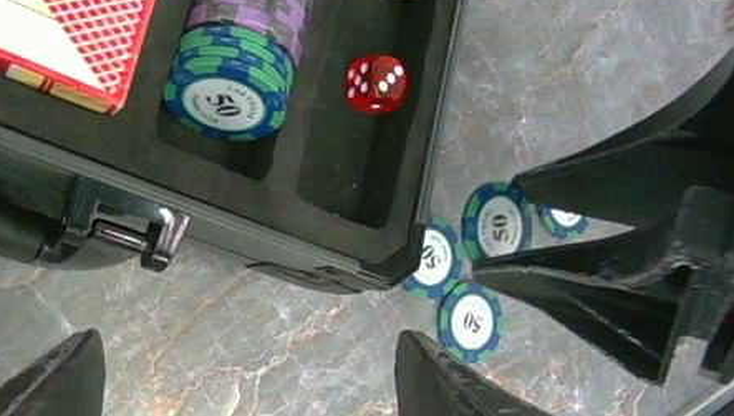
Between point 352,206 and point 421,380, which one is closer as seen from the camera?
point 421,380

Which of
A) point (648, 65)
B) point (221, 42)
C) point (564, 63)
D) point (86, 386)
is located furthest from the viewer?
point (648, 65)

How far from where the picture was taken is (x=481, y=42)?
1.260 feet

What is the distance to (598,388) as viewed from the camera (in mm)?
412

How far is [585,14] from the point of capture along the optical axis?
0.432 m

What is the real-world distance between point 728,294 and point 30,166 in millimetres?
193

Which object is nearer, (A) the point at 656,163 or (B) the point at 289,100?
(B) the point at 289,100

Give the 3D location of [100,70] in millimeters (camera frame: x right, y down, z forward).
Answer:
(-75, -39, 196)

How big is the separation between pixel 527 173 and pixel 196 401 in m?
0.164

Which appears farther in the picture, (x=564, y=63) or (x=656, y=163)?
(x=564, y=63)

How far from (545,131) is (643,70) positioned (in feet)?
0.304

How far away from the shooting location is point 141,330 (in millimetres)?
267

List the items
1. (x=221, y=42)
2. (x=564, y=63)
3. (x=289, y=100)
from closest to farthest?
(x=221, y=42) → (x=289, y=100) → (x=564, y=63)

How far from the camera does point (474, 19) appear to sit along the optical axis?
38.2 centimetres

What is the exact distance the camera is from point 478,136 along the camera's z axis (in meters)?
0.376

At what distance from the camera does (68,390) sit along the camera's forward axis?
0.112 metres

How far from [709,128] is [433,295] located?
0.473 feet

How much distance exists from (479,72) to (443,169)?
5.8 centimetres

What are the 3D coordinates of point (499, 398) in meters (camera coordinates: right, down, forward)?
(0.019, 0.028, 0.107)

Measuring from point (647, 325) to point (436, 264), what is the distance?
11.0cm

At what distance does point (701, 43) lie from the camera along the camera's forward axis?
0.492 metres

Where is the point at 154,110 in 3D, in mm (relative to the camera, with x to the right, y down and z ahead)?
(-64, -30, 213)

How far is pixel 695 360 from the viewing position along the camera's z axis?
46.3cm
